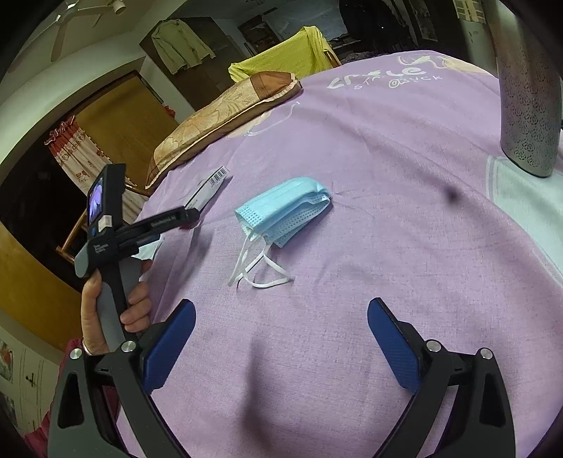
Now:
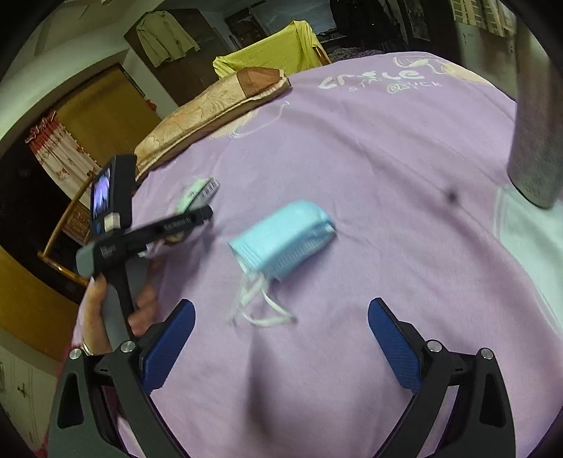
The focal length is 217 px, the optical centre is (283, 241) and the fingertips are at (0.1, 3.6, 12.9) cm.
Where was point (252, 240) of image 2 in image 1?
[254, 206]
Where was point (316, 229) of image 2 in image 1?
[312, 198]
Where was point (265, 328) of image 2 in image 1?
[264, 289]
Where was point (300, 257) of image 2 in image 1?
[298, 224]
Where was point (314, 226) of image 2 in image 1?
[310, 195]
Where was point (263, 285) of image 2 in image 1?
[264, 247]
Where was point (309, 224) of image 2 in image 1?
[306, 192]
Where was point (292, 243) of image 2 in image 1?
[289, 209]
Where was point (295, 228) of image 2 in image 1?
[293, 195]
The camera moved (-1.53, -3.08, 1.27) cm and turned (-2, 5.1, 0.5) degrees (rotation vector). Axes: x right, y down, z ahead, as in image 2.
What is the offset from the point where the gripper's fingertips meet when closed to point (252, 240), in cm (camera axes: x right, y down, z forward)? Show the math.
Same point in image 1: (254, 206)
Lens distortion: small
Without the rotation = (254, 206) rotated by (2, -5.1, -0.5) degrees = (233, 198)
Disparity in y = 198 − 240 = -42 px
Pixels from centre = 198 − 241 = -43 px
Depth = (focal length × move down − pixels from centre × move ahead) ÷ disparity = (217 × (-3.08) − (-43) × 1.27) ÷ (-42) = (-668.36 − (-54.61)) ÷ (-42) = -613.75 ÷ (-42) = 14.6 cm
Right of the camera = (x − centre x) × depth ÷ focal length = (252 − 283) × 14.6 ÷ 217 = -2.1 cm
Down from the camera = (y − centre y) × depth ÷ focal length = (240 − 241) × 14.6 ÷ 217 = -0.1 cm
Offset = (right, down, depth) − fingertips = (-2.1, -0.1, 14.6) − (0.1, 3.6, 12.9) = (-2.2, -3.7, 1.7) cm
Between the fingers? no
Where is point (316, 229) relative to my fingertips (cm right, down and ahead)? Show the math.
Same point in image 1: (312, 198)
Lens distortion: small
Without the rotation = (312, 198) rotated by (2, -5.1, -0.5) degrees = (292, 190)
Disparity in y = 190 − 229 = -39 px
Pixels from centre = 190 − 241 = -51 px
Depth = (focal length × move down − pixels from centre × move ahead) ÷ disparity = (217 × (-3.08) − (-51) × 1.27) ÷ (-39) = (-668.36 − (-64.77)) ÷ (-39) = -603.59 ÷ (-39) = 15.5 cm
Right of the camera = (x − centre x) × depth ÷ focal length = (316 − 283) × 15.5 ÷ 217 = 2.4 cm
Down from the camera = (y − centre y) × depth ÷ focal length = (229 − 241) × 15.5 ÷ 217 = -0.9 cm
Offset = (right, down, depth) − fingertips = (2.4, -0.9, 15.5) − (0.1, 3.6, 12.9) = (2.3, -4.5, 2.6) cm
Between the fingers? no
